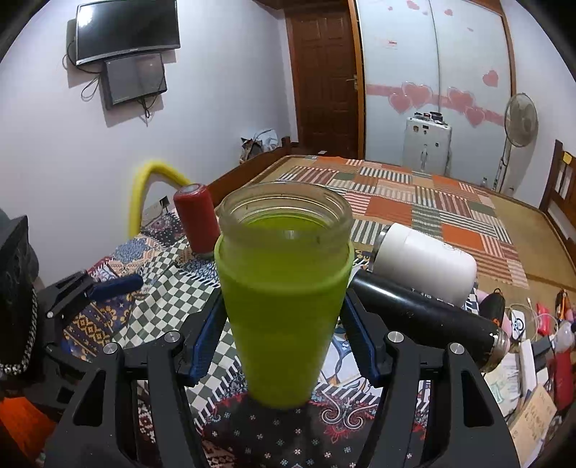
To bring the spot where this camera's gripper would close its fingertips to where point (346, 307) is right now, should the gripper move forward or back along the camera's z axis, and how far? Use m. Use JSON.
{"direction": "back", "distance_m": 0.025}

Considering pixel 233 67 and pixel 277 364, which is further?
pixel 233 67

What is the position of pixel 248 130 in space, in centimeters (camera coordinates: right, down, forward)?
(-31.7, -102.3, 192.6)

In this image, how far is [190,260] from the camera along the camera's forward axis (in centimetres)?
37.3

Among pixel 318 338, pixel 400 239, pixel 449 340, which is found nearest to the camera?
pixel 318 338

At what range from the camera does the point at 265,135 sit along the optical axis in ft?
6.025

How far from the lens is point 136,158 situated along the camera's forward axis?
1029mm

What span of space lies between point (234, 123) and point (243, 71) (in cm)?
55.4

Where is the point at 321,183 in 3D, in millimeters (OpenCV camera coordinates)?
(182, -252, 992)

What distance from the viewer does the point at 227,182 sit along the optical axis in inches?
37.19

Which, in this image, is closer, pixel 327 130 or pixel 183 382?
pixel 183 382

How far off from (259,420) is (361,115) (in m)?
2.120

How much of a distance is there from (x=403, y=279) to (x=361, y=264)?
101 millimetres

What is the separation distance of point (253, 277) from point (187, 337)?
38mm

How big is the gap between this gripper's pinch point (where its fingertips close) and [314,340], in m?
0.034

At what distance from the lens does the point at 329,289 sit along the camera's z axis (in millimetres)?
85

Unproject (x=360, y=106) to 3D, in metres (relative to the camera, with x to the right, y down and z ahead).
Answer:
(0.703, -1.170, 1.635)

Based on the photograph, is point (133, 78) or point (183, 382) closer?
point (183, 382)

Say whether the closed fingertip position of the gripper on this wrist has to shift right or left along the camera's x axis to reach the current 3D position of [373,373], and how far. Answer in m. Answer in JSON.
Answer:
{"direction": "right", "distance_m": 0.032}

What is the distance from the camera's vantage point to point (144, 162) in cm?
108.3

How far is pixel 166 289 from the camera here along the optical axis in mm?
313

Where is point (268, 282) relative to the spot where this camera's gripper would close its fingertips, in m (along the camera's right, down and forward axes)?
(-0.006, -0.020, -0.048)

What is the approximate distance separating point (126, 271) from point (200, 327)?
0.524 m

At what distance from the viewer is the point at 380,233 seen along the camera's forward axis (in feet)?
0.856

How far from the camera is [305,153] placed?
2.668 m

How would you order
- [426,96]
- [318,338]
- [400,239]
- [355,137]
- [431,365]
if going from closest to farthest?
[431,365]
[318,338]
[400,239]
[426,96]
[355,137]

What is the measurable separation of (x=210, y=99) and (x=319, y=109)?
4.784ft
